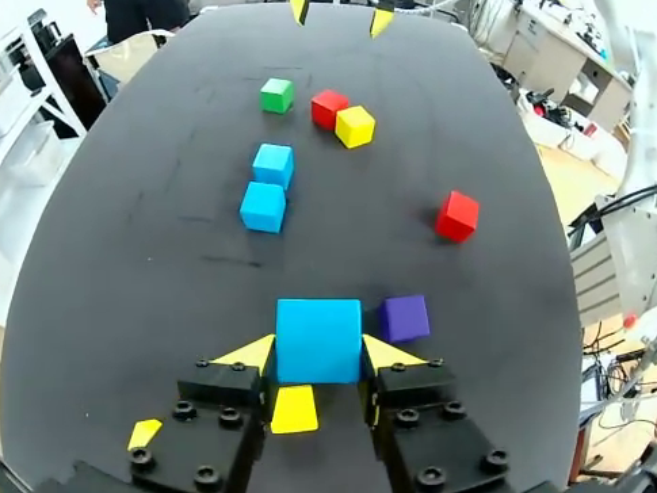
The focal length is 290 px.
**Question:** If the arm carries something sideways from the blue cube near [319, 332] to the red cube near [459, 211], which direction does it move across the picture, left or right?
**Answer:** right

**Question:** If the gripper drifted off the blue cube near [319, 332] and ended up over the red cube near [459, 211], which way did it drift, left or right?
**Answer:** right

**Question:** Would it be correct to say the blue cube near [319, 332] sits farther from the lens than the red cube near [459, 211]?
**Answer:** no

